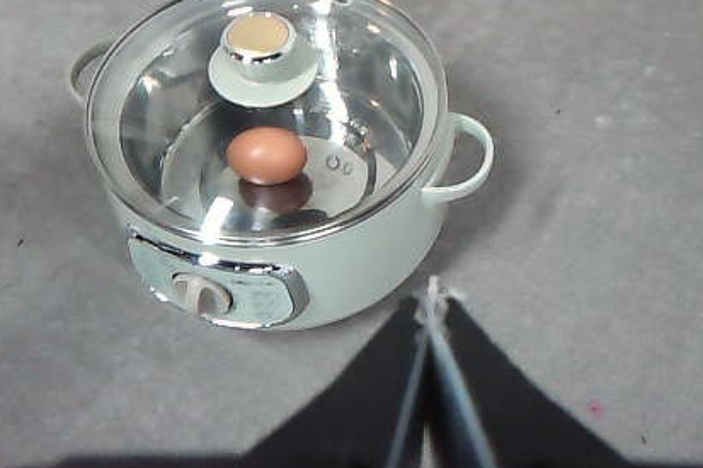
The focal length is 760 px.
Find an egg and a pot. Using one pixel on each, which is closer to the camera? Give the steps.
Egg: at (266, 157), depth ~ 56.4 cm
Pot: at (300, 252), depth ~ 46.0 cm
Comparison: 46.0 < 56.4
Closer: pot
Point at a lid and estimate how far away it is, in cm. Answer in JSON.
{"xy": [365, 99], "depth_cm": 60.1}
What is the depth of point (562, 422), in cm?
8.8
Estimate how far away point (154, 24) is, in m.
0.535
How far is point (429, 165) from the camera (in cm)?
49.6
